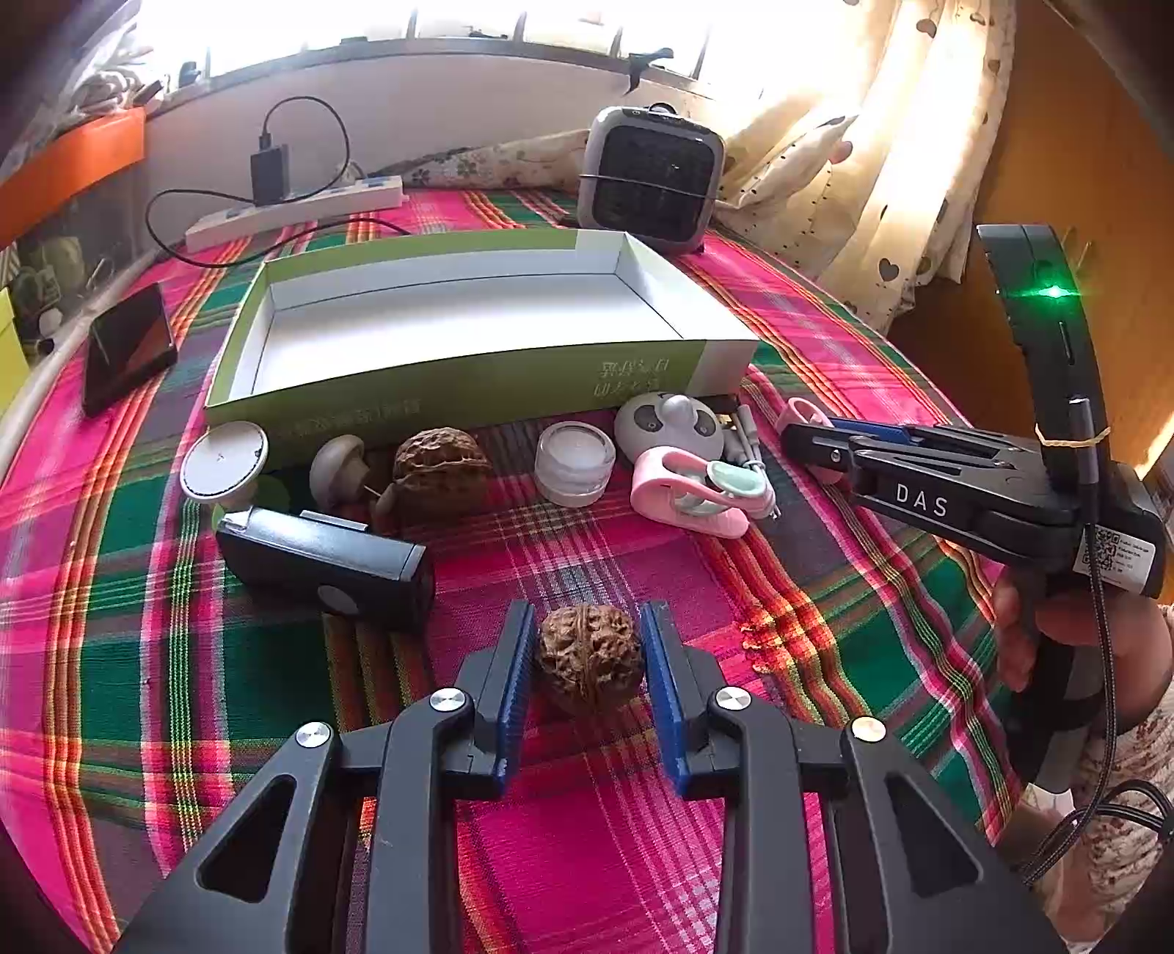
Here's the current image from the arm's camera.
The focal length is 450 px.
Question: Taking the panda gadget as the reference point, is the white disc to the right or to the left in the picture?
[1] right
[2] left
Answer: 2

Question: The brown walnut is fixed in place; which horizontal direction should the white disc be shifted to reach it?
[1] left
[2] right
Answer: 2

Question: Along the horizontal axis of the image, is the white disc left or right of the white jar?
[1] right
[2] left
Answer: 2

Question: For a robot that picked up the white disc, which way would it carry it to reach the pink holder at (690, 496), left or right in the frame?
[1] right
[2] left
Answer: 1

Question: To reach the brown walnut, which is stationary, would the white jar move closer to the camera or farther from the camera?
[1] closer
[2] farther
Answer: 1

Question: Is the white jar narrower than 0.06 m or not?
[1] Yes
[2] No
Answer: 1

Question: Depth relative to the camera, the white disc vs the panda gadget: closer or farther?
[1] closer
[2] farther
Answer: 1

